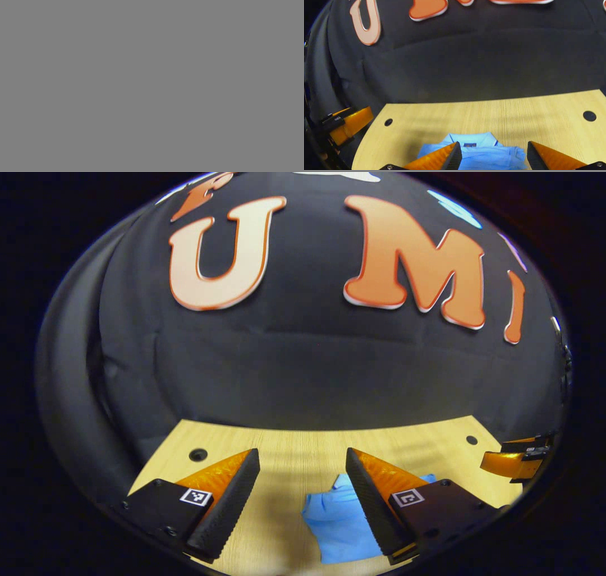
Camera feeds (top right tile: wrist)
Report the depth value at pixel (487,91). -> Roughly 48.6 cm.
Could you estimate how far the table at pixel (557,121) is from the camera? -> Roughly 31.2 cm.
Tell me the distance from the camera to the collar at pixel (469,140). -> Roughly 37.9 cm.
I'd like the distance from the camera to pixel (575,34). -> Roughly 24.8 cm.
From this vantage point, how far off is pixel (384,64)? -> Roughly 49.6 cm.
Is it pixel (427,66) or pixel (557,28) that's farther from the camera? -> Pixel (427,66).
